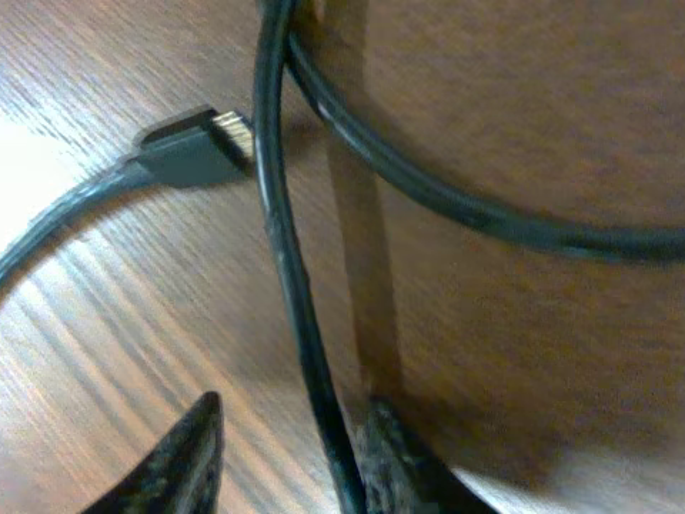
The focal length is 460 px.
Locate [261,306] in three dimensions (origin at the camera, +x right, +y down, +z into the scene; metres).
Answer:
(-0.018, 0.011, 0.104)

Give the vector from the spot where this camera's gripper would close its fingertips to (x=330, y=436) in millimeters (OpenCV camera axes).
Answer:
(7, 3, 1)

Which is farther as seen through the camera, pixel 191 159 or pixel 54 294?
pixel 54 294

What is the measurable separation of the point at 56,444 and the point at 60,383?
0.02 meters

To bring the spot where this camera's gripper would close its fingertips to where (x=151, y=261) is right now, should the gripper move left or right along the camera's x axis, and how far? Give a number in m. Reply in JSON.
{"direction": "left", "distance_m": 0.037}

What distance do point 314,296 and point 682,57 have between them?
0.08 meters

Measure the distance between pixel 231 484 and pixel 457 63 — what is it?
10.6cm

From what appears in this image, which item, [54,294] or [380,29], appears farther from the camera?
[54,294]

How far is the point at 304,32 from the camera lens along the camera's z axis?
9.5 centimetres

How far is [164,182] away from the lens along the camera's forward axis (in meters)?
0.10

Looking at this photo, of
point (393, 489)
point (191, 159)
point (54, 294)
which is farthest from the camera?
point (54, 294)

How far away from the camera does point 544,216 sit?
87 millimetres

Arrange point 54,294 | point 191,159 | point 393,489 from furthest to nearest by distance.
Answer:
point 54,294 > point 191,159 > point 393,489

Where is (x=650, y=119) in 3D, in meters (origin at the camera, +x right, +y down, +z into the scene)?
(0.051, -0.023, 0.081)

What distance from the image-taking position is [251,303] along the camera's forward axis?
104mm

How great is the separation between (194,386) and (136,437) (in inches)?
0.99

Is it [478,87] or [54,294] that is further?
[54,294]

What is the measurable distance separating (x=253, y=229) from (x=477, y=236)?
47 mm

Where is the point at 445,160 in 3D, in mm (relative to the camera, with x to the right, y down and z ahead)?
(19, -18, 90)

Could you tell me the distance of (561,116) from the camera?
0.08 meters

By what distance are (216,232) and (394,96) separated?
0.160 ft

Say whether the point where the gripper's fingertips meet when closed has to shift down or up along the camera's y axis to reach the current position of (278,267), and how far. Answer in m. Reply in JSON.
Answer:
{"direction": "up", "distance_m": 0.032}

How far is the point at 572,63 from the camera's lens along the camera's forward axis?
0.08 m

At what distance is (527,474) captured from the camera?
3.62 inches

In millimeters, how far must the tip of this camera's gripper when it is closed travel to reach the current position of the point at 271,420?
14

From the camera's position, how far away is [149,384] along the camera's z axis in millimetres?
114

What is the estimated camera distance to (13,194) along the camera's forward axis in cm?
12.1
